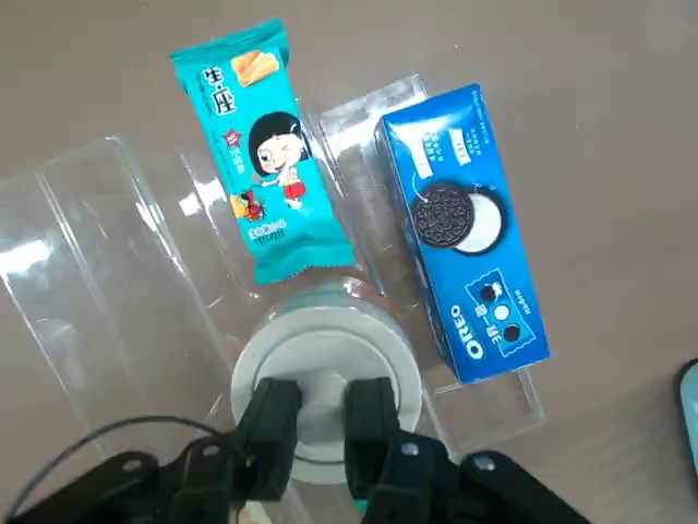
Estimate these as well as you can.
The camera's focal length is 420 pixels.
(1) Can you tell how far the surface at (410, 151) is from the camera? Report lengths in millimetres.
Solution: The distance between the lens and the surface at (410, 151) is 248mm.
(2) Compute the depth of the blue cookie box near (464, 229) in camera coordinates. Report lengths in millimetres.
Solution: By my estimate, the blue cookie box near (464, 229) is 255mm from the camera.
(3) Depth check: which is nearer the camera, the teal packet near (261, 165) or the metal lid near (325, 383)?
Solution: Of the teal packet near (261, 165) and the metal lid near (325, 383), nearest the camera position is the metal lid.
